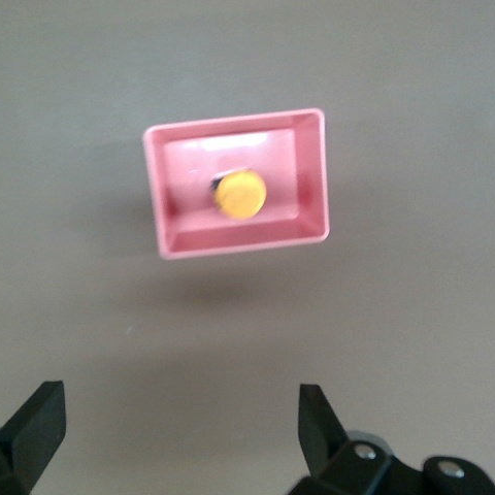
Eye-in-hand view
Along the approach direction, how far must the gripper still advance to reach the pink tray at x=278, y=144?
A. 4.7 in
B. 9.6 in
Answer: B.
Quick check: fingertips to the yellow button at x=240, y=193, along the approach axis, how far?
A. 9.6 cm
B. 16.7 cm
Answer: B.
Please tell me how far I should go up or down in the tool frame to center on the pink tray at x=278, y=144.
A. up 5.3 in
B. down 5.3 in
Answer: A.
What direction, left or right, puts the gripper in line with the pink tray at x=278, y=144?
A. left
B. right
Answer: B.
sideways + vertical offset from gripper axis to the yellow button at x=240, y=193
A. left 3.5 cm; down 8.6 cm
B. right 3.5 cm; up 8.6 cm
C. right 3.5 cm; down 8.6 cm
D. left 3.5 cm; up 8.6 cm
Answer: B.
